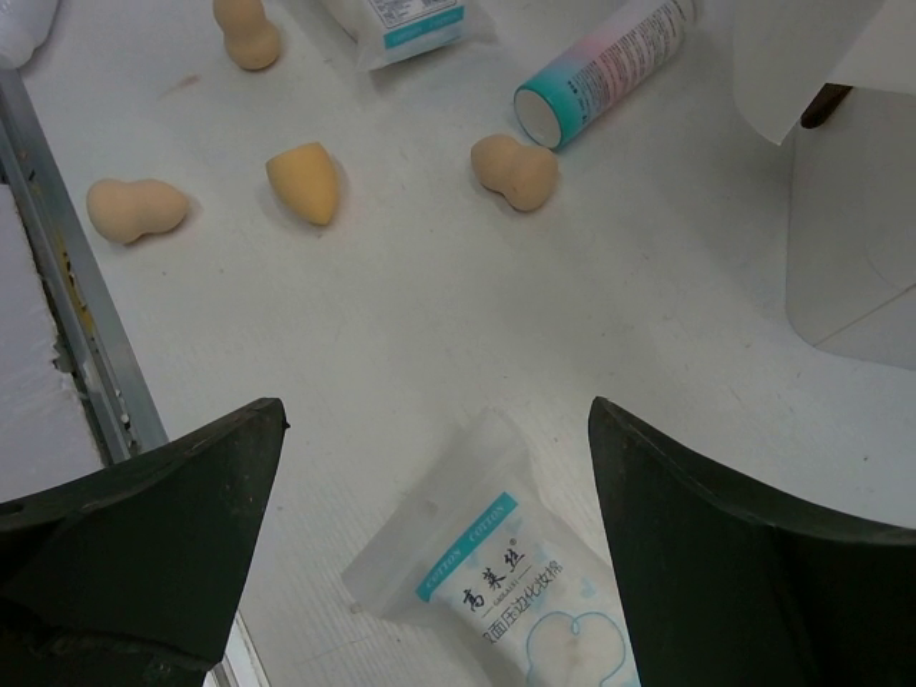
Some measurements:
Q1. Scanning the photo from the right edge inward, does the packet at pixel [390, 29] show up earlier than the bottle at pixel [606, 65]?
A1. no

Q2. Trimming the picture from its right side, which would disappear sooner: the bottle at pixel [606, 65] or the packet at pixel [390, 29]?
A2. the bottle

